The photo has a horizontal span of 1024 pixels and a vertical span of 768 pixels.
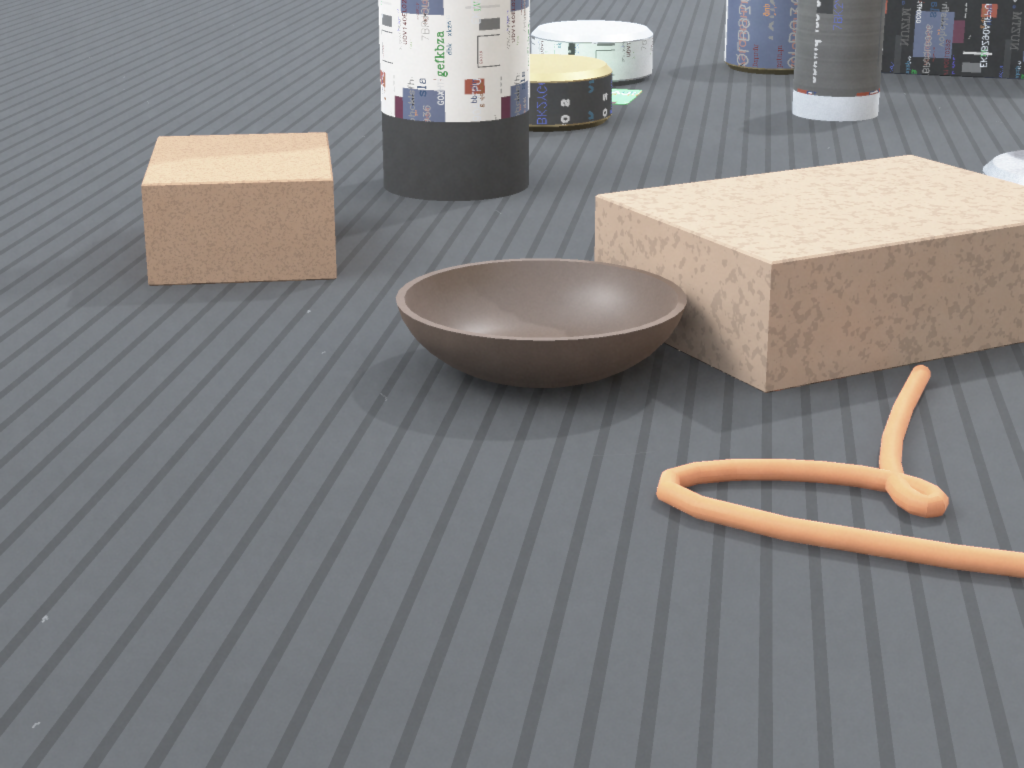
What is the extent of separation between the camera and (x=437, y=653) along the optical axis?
1.400ft

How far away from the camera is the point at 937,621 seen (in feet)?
1.451

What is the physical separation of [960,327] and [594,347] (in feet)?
0.491

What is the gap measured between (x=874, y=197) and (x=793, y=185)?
0.116 ft

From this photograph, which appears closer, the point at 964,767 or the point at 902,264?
the point at 964,767

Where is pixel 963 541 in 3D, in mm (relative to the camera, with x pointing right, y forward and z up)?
(126, 488, -44)

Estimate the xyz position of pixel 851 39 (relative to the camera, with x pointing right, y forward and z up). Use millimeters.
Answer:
(206, 1064, 209)

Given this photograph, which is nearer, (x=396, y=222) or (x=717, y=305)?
(x=717, y=305)

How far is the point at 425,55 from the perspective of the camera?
85.7 cm

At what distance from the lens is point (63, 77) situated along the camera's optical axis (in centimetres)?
124.2

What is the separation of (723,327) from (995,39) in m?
0.693

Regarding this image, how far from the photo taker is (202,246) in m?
0.731

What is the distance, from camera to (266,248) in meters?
0.734

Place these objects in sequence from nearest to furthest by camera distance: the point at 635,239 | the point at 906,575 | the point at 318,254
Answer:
the point at 906,575 → the point at 635,239 → the point at 318,254

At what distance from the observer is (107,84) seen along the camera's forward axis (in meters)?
1.214

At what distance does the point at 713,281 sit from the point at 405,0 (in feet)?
0.995

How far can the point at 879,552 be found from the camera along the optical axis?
18.74 inches

